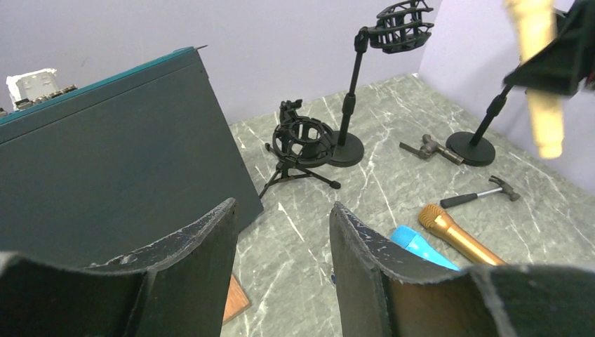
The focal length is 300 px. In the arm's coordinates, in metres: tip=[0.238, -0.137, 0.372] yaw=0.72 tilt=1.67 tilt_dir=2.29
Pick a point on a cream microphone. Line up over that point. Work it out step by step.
Cream microphone: pixel (544, 31)
Going straight down, the gripper lands: below the picture
Gap right in the picture ≈ 0.283 m
Gap up in the picture ≈ 0.259 m
Picture right, in the arm's axes = (cos(yaw), sin(yaw)) = (cos(0.72), sin(0.72)) = (0.752, 0.659)
Picture up, in the arm's axes = (-sin(yaw), cos(yaw)) = (-0.659, 0.752)
Move = gap right × picture right + gap up × picture up = 0.283 × (0.752, 0.659) + 0.259 × (-0.659, 0.752) = (0.042, 0.381) m
Target = tip + move = (0.238, -0.137) + (0.042, 0.381) = (0.280, 0.244) m
Distance to move = √(0.042² + 0.381²) = 0.383 m
Lined up already (within 0.02 m)? 0.383 ≥ 0.02, so no
